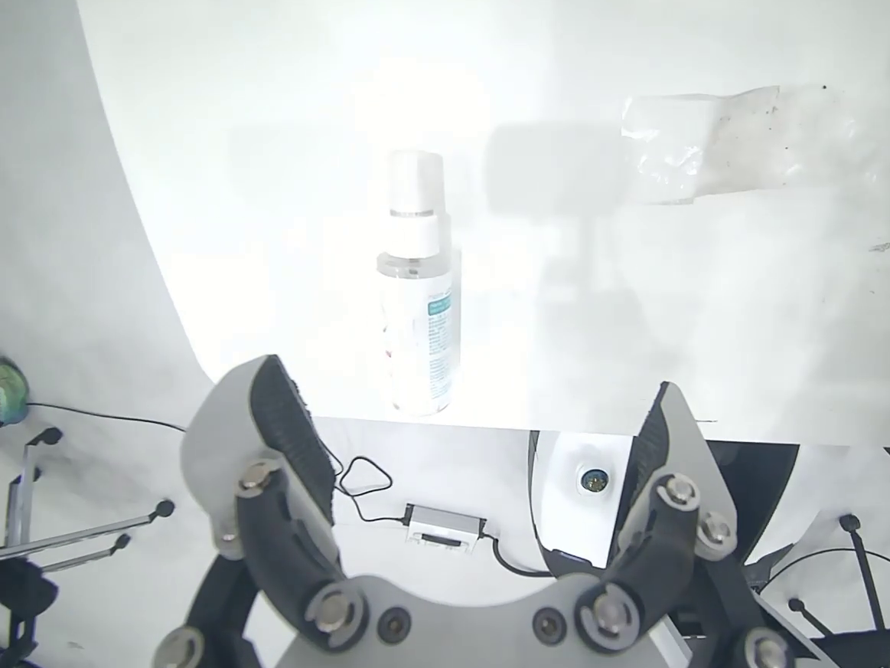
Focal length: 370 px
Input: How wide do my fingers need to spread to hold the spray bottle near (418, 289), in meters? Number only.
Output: 0.037
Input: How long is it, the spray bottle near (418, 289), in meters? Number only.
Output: 0.141
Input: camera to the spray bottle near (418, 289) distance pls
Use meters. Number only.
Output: 0.184
